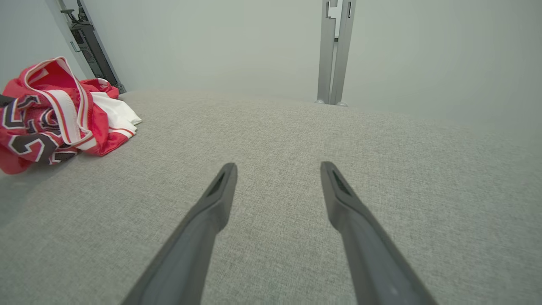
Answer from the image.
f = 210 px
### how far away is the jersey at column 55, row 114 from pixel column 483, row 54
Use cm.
79.5 centimeters

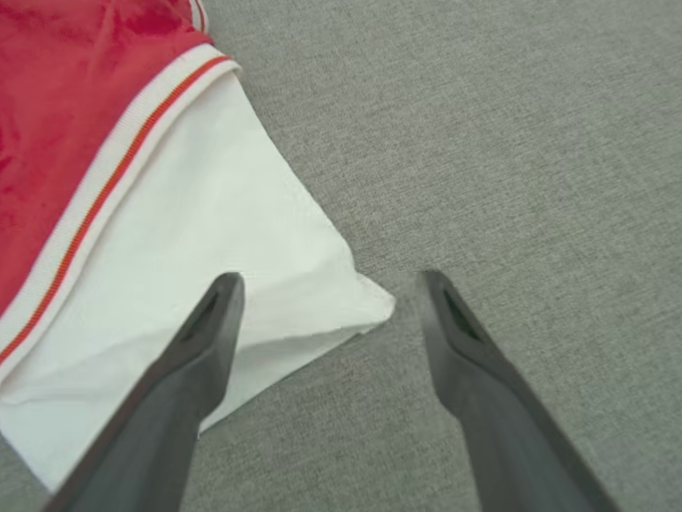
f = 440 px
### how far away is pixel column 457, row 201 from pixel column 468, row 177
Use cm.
1.2 centimeters

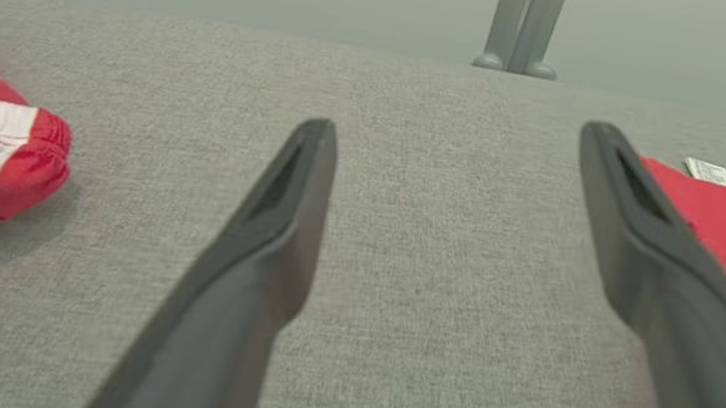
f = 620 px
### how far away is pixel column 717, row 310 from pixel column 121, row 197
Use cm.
23.6 centimeters

